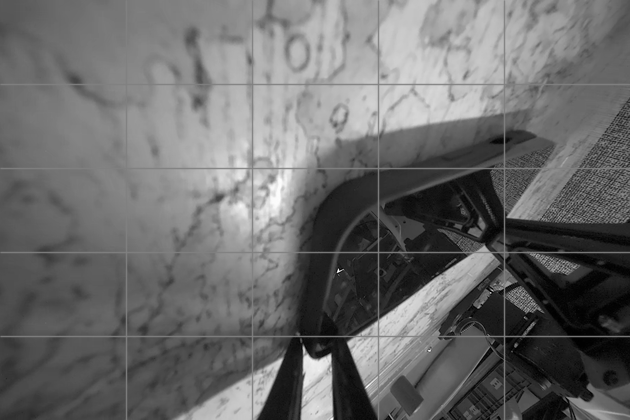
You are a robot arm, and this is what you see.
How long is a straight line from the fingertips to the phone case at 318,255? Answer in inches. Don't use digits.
two inches
